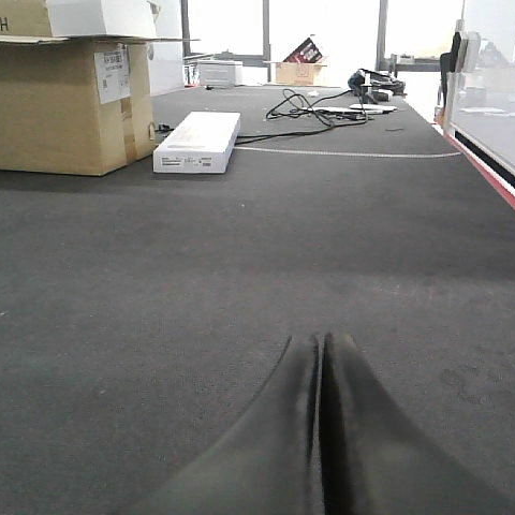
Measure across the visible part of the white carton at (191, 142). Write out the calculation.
True size ≈ 14.9 cm
Edges: (162, 142), (234, 142)
Size in pixels = 234 - 162 = 72 px
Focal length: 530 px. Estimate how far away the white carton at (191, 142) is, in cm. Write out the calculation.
Distance from the camera = focal length · true size / size in pixels = 530 · 14.9 / 72 = 109.7 cm
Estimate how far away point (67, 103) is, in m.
0.95
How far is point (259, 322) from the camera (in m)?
0.51
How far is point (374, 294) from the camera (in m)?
0.57
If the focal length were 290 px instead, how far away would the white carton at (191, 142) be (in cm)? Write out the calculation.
Distance from the camera = focal length · true size / size in pixels = 290 · 14.9 / 72 = 60.0 cm
